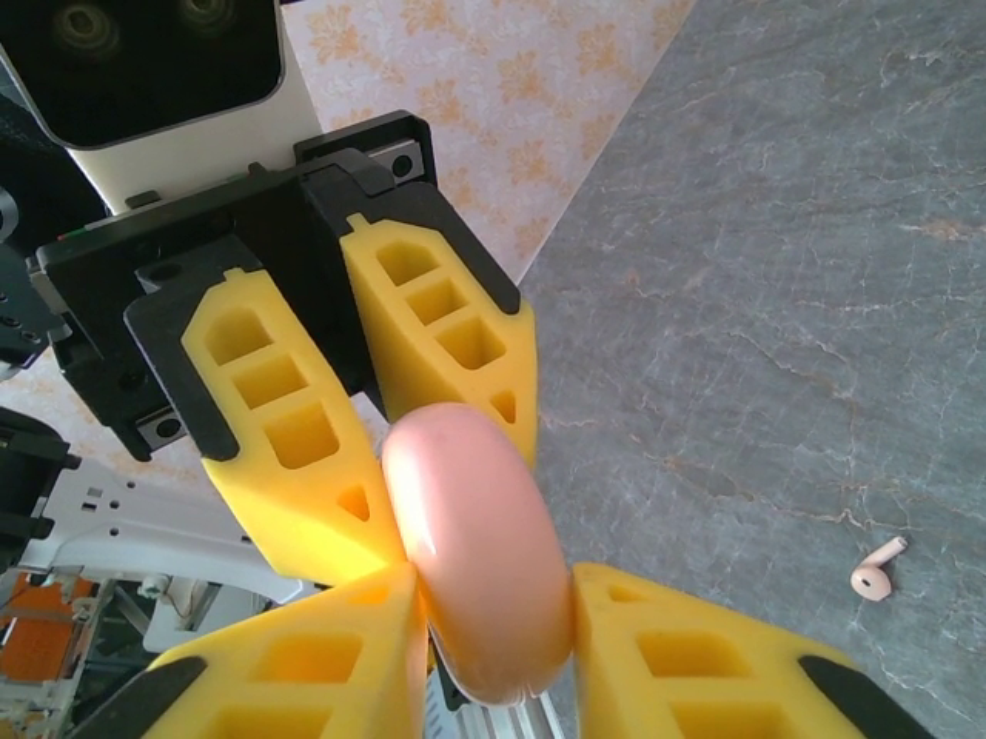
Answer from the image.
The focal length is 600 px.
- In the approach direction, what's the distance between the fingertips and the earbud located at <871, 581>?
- 14.1 cm
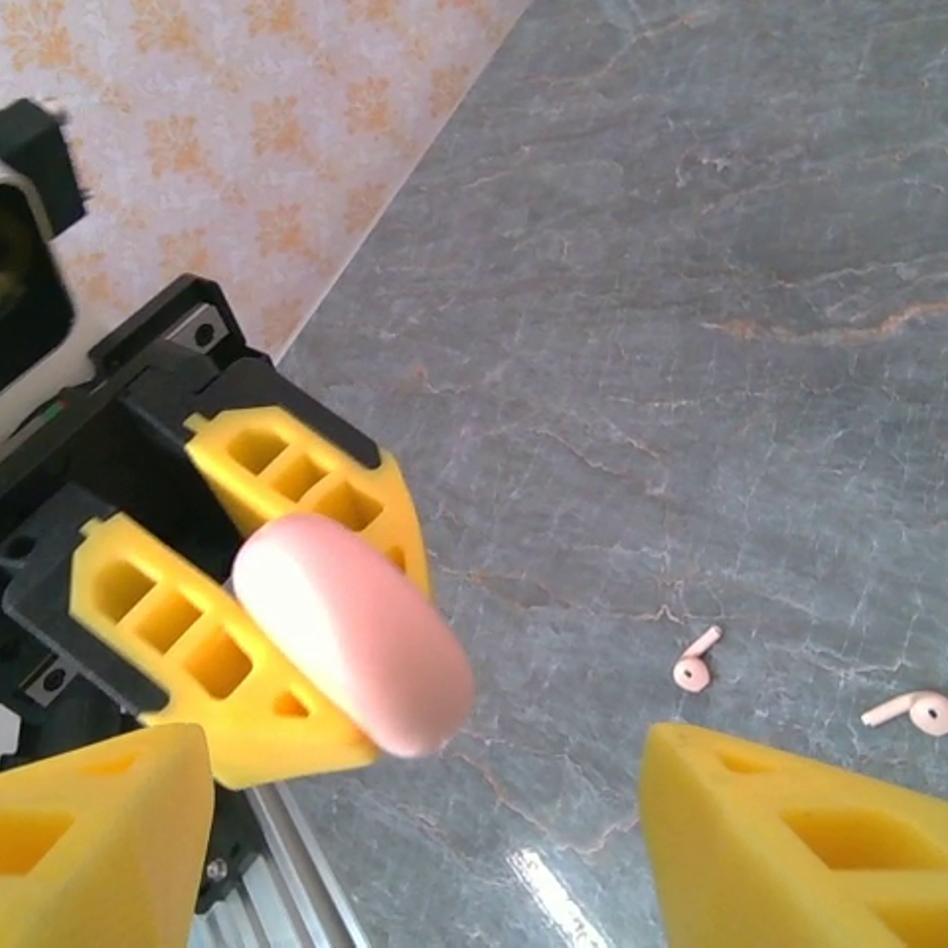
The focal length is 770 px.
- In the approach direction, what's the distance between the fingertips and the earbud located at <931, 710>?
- 16.1 cm
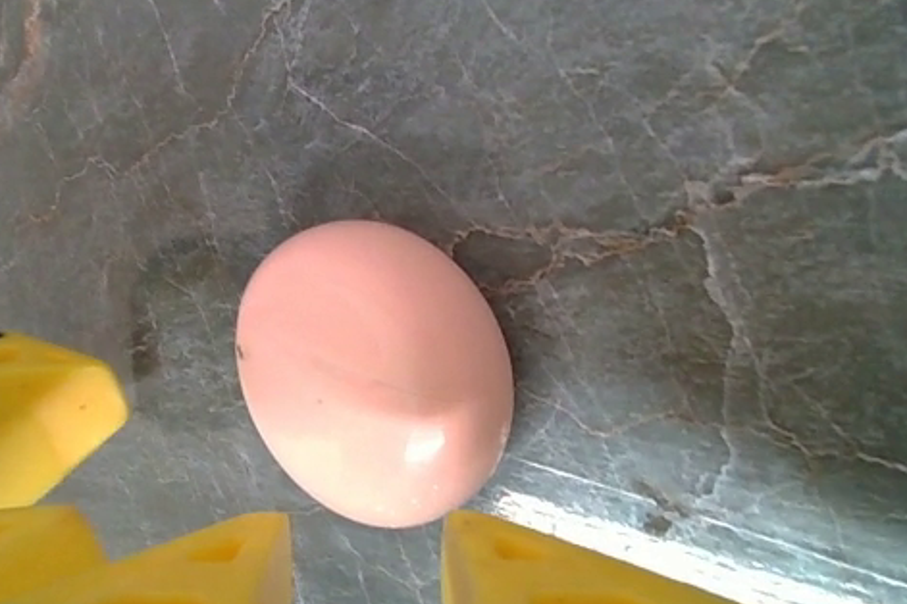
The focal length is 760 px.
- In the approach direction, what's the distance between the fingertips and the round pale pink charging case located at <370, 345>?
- 2.1 cm
